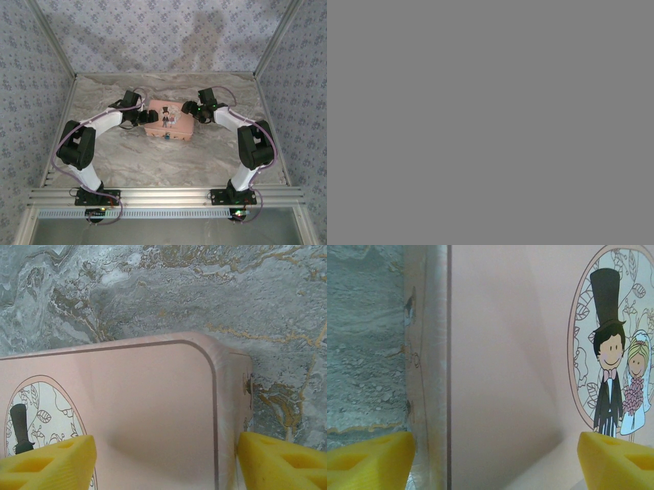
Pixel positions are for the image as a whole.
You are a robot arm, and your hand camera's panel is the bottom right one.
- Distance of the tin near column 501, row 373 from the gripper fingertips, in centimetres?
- 3.8 cm
